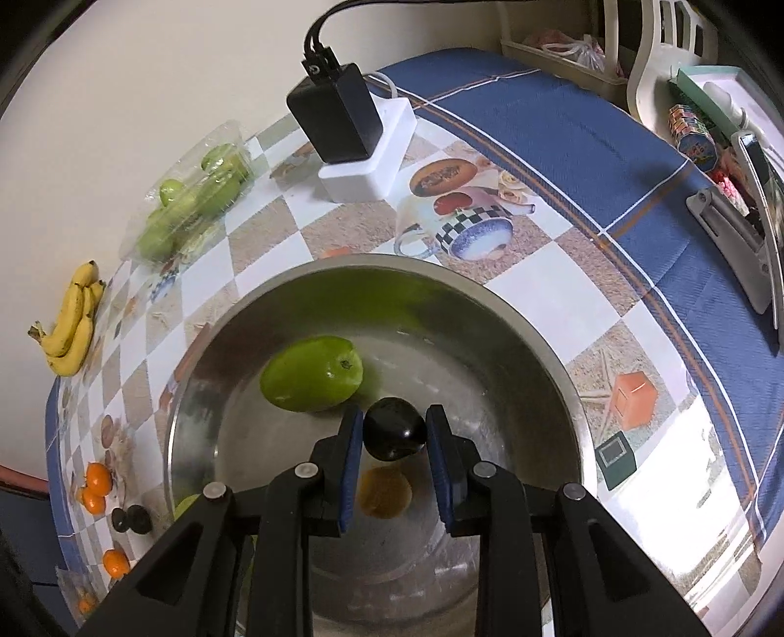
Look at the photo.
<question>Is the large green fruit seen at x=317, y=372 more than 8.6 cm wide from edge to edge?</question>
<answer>no</answer>
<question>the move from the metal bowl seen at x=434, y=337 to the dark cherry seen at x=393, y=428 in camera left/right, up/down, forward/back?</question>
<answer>2.1 cm to the left, then 3.5 cm down, then 3.9 cm back</answer>
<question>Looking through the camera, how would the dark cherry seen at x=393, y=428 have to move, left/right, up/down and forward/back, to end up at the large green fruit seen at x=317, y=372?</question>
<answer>3.5 cm to the left, then 1.9 cm up, then 2.3 cm forward</answer>
